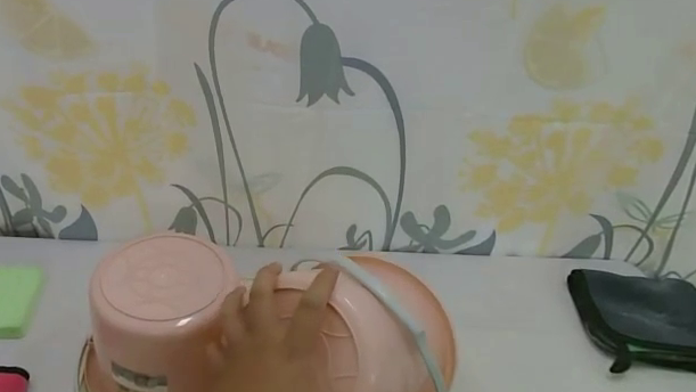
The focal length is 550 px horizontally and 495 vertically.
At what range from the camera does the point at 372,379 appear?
17.78 inches

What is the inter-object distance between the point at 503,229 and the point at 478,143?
0.180 meters

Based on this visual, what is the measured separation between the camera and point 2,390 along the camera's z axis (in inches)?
21.19

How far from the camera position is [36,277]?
2.191 ft

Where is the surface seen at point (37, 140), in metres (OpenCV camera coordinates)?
(-0.383, -0.074, 0.624)

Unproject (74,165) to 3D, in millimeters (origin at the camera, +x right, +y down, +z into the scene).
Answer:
(-351, -43, 660)

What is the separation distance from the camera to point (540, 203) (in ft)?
2.695

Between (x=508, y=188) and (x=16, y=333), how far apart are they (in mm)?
661

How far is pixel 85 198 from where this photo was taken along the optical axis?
0.706 m

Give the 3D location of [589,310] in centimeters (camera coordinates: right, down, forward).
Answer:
(29.9, 15.9, 79.5)

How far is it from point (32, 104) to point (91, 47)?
0.380 ft

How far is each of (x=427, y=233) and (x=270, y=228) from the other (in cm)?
23.0

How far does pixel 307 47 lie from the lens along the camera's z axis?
60.0cm

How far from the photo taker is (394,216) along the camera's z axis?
820 millimetres

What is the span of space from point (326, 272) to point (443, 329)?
0.159 meters

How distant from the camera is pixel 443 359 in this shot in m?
0.556

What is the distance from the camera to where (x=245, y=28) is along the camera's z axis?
576 mm
